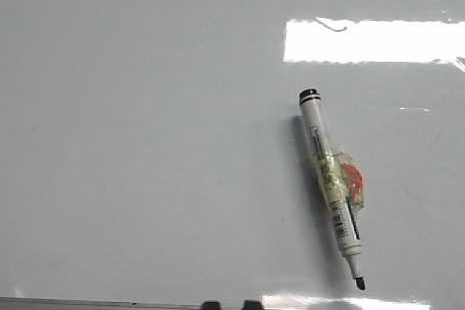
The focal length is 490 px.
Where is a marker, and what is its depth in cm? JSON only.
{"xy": [324, 153], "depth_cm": 32.0}
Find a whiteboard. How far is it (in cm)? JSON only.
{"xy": [109, 148], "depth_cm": 34.7}
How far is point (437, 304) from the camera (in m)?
0.321
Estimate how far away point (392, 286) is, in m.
0.323
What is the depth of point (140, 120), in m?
0.353
